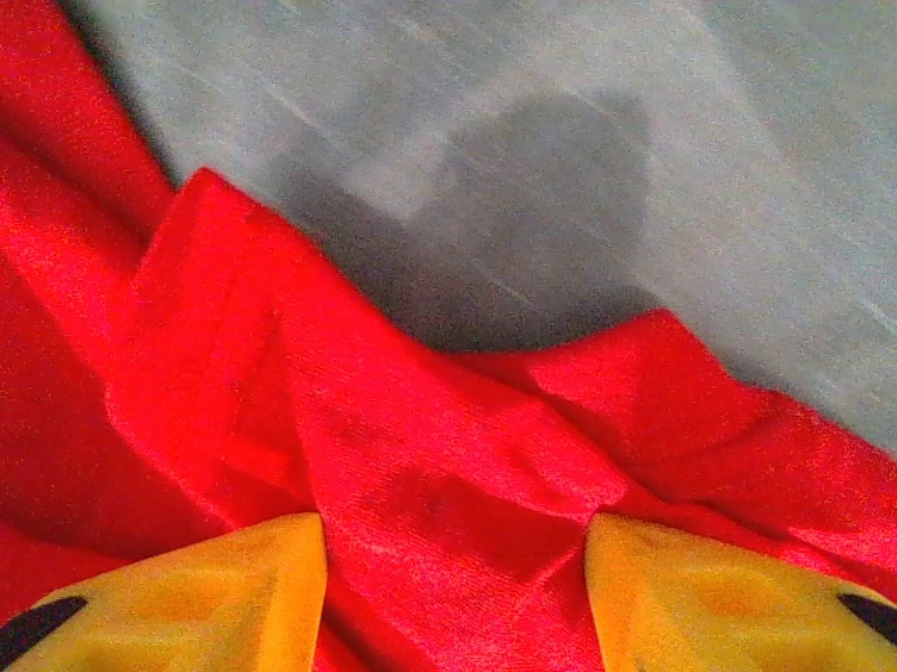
How far do I need to slide sideways to line up with the red cloth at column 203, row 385? Don't use digits.
Left four centimetres.

Is the red cloth higher or lower than the gripper's aim point in the wrist camera, and by what distance? Don't use digits.
Up three centimetres.

